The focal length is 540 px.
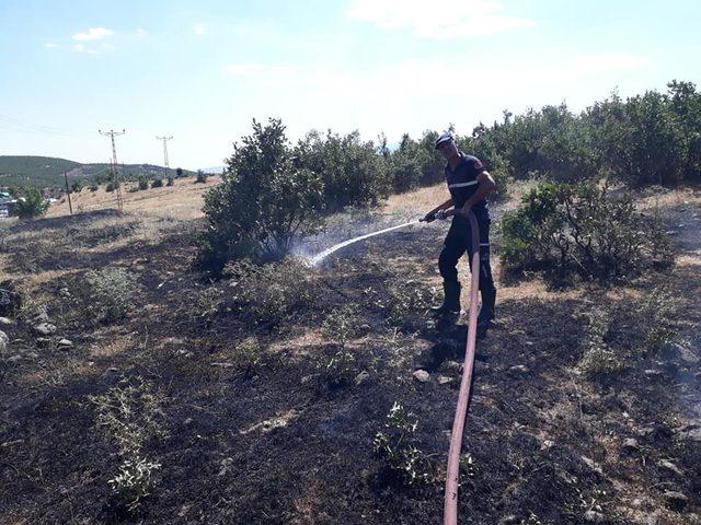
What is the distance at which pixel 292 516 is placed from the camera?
290cm

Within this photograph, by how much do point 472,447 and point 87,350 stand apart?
4100mm

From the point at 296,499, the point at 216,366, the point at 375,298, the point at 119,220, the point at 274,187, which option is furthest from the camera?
the point at 119,220

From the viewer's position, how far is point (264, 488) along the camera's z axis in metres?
3.12

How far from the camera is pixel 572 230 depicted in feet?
23.0

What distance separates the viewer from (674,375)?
3.99m

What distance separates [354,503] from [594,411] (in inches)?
72.8

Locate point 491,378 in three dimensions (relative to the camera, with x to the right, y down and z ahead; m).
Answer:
(1.10, 0.91, 4.18)

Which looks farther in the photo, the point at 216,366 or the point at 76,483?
the point at 216,366

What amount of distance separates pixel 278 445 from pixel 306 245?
614 cm

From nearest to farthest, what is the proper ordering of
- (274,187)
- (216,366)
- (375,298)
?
1. (216,366)
2. (375,298)
3. (274,187)

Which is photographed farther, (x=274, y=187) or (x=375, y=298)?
(x=274, y=187)

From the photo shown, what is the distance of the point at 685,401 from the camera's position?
3660 millimetres

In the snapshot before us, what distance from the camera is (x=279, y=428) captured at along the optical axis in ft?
12.3

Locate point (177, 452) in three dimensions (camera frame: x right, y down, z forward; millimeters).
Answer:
(-1146, 1262, 3559)

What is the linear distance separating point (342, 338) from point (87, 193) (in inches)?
1508

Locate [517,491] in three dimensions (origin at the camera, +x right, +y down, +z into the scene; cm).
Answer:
(92, 127, 296)

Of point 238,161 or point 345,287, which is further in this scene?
point 238,161

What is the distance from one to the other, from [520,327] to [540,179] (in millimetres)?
9730

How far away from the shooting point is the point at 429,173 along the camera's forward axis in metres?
17.6

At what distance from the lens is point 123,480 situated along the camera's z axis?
10.3 ft

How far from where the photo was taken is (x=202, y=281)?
787 cm

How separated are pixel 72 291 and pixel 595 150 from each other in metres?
12.1
